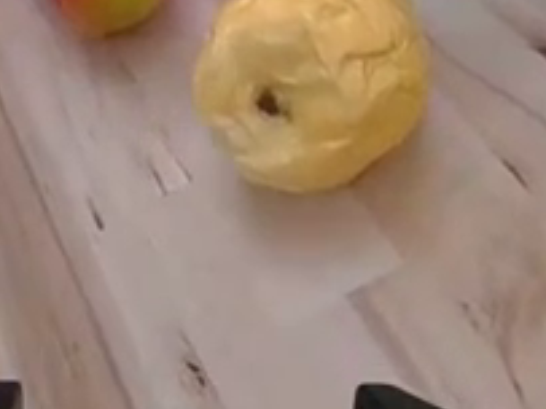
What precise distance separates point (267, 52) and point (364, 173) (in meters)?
0.061

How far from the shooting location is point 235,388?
27.2cm

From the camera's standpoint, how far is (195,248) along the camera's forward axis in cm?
30.4

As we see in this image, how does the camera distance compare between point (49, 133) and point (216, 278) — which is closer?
point (216, 278)

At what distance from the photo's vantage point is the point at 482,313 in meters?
0.270

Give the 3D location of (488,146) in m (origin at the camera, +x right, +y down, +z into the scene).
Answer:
(0.067, -0.018, 0.303)

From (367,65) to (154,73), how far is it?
0.120 m

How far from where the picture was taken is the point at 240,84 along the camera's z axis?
0.276 meters

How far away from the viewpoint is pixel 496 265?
0.279 metres

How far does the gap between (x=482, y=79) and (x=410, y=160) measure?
0.039 m

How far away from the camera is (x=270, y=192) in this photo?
1.020 feet

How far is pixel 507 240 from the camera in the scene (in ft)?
0.926

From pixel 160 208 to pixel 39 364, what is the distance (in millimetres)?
71

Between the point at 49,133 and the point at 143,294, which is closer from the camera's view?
the point at 143,294

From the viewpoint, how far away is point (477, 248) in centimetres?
28.3

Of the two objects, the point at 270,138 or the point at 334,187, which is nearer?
the point at 270,138

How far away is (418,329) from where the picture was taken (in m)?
0.271

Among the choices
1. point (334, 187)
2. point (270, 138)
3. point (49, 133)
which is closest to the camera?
point (270, 138)

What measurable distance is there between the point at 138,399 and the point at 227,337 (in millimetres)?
35

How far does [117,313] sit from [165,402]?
39 millimetres

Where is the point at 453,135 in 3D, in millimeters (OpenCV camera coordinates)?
(57, -22, 308)

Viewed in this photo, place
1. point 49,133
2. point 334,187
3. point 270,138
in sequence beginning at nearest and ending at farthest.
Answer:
point 270,138 < point 334,187 < point 49,133

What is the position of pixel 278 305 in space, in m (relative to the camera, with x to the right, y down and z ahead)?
(0.001, 0.033, 0.285)
